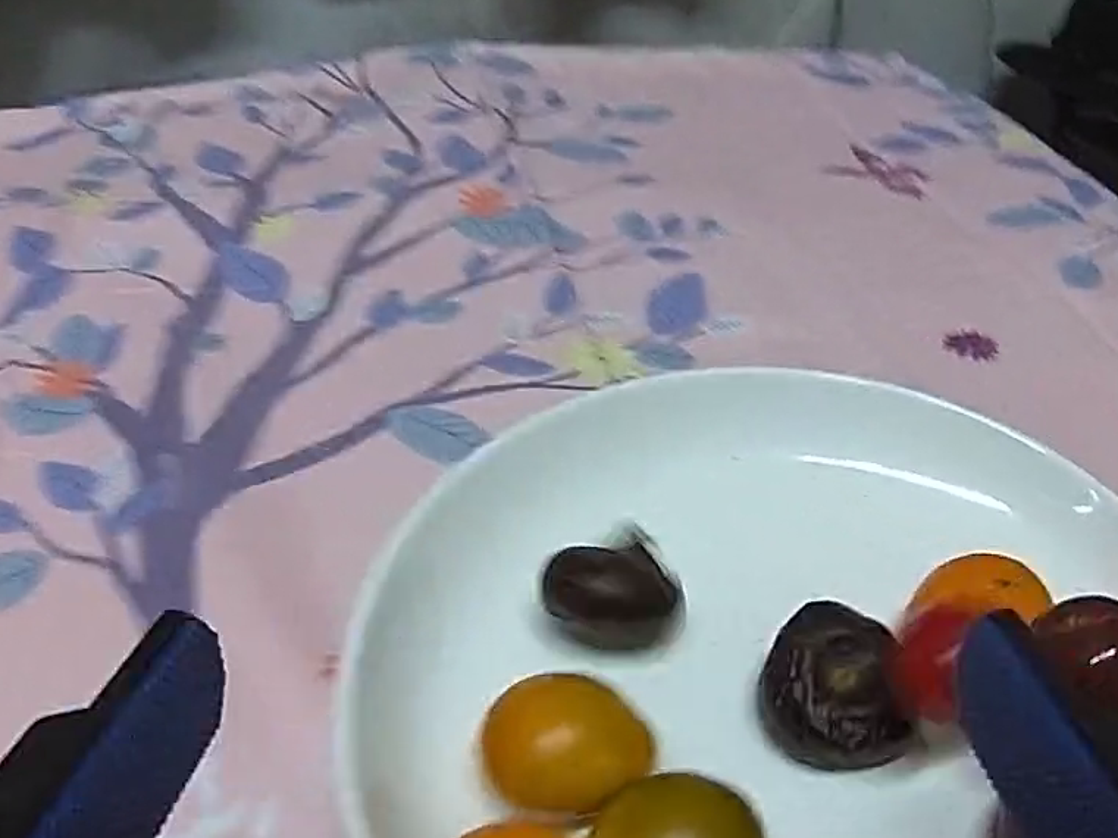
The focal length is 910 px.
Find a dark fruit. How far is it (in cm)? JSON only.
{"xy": [608, 581], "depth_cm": 23.7}
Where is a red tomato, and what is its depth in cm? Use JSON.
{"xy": [932, 662], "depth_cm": 20.9}
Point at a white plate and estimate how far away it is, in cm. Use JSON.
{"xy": [748, 463], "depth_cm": 30.2}
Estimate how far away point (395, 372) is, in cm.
35.7
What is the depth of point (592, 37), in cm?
110.3
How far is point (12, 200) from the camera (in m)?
0.44
